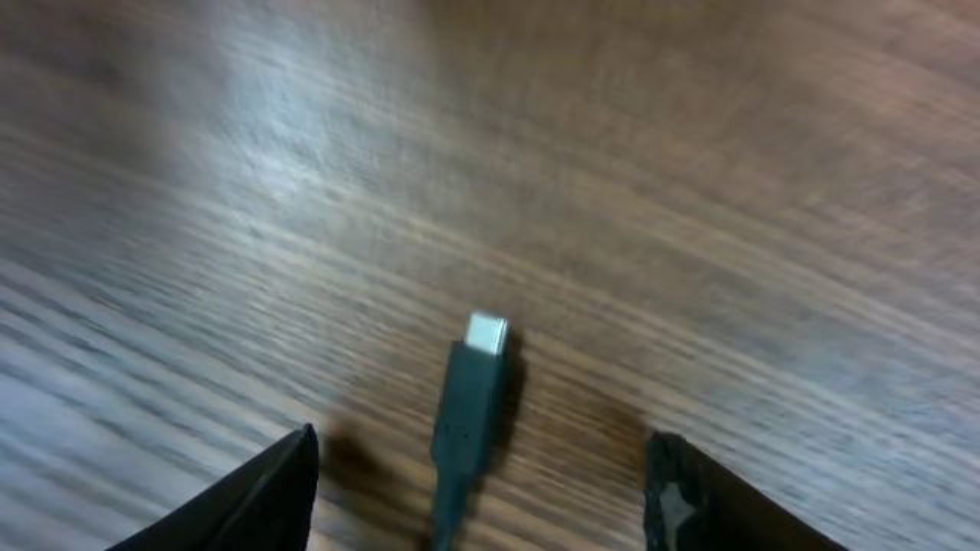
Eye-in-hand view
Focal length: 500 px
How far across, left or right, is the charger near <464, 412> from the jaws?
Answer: left by 0.4 cm
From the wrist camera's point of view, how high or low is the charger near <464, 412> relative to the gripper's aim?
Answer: up by 0.8 cm
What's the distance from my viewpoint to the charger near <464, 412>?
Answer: 9.4 cm
